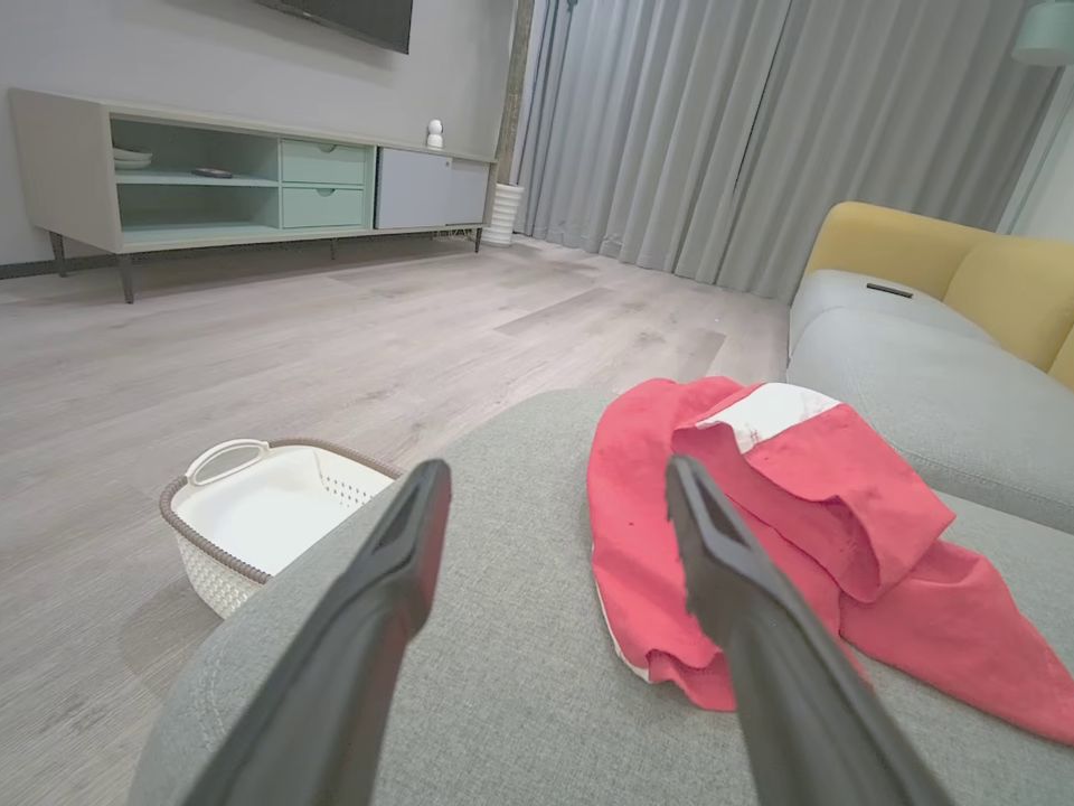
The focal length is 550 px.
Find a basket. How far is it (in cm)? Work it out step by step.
Position in the image: (263, 496)
Edge pixels: (183, 561), (328, 442)
Apparent size = sqrt((328 - 183)^2 + (561 - 442)^2) = 188 px
Real size ≈ 25.5 cm
Depth = focal length * real size / apparent size = 550 * 25.5 / 188 = 74.6 cm
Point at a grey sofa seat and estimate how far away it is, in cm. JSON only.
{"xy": [531, 723], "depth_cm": 23.4}
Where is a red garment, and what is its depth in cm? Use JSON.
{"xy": [845, 516], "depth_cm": 28.1}
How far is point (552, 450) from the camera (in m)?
0.451
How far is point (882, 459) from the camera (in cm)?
37.3
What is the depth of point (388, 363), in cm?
148.0
